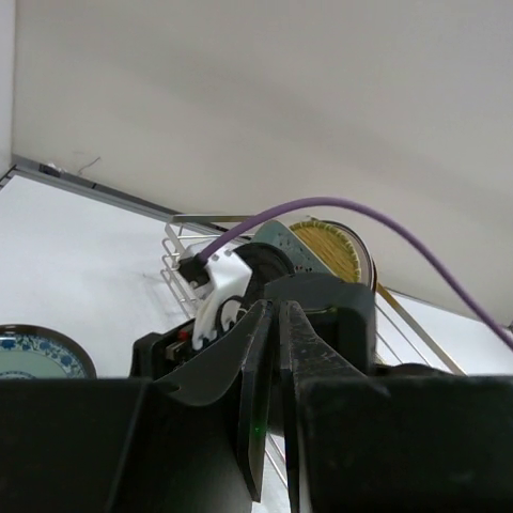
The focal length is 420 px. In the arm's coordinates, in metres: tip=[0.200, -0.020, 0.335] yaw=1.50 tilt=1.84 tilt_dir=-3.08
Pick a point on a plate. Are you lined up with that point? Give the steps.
Plate: at (12, 358)
Spot straight below the gripper: below the picture
Error right in the picture ≈ -0.166 m
Error up in the picture ≈ 0.188 m
Picture right, in the arm's axes = (cos(yaw), sin(yaw)) = (cos(1.50), sin(1.50)) = (0.071, 0.997)
Picture up, in the arm's axes = (-sin(yaw), cos(yaw)) = (-0.997, 0.071)
Move = error right · picture right + error up · picture up = -0.166 · (0.071, 0.997) + 0.188 · (-0.997, 0.071) = (-0.199, -0.152) m
Goal = tip + move = (0.200, -0.020) + (-0.199, -0.152) = (0.001, -0.172) m
Distance to move = √((-0.199)² + (-0.152)²) = 0.250 m
Lined up (within 0.02 m)? 0.250 ≥ 0.02, so no
